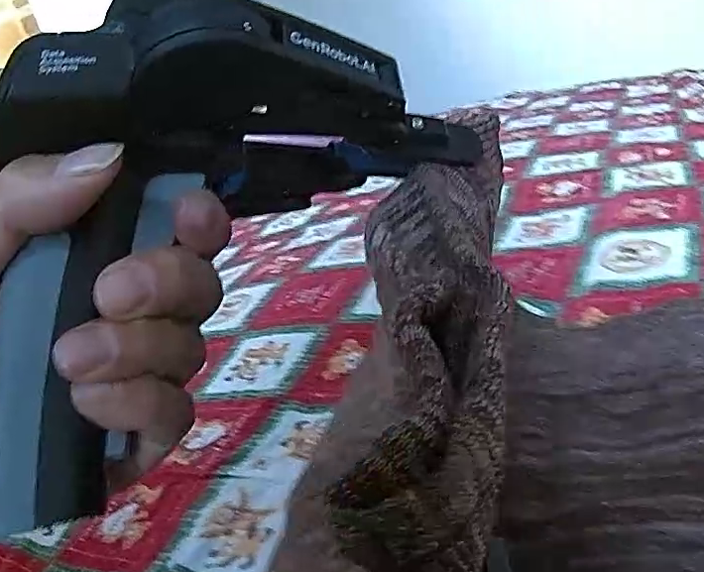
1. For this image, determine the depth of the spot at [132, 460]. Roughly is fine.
approximately 16 cm
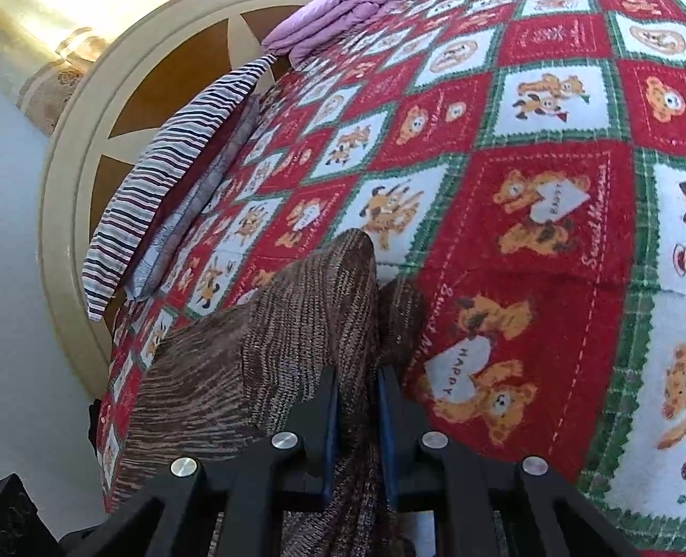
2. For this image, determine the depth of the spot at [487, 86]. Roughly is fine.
approximately 19 cm
